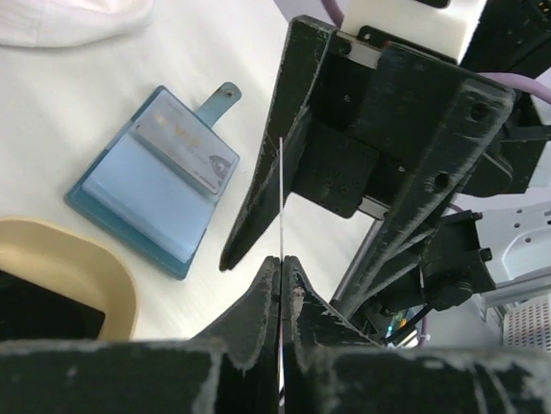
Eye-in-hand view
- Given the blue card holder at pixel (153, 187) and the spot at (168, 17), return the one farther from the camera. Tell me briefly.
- I'd go with the spot at (168, 17).
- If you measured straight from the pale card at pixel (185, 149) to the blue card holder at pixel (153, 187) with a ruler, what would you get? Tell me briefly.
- That's roughly 5.3 cm.
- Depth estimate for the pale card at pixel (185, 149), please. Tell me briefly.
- That's 36.6 cm.
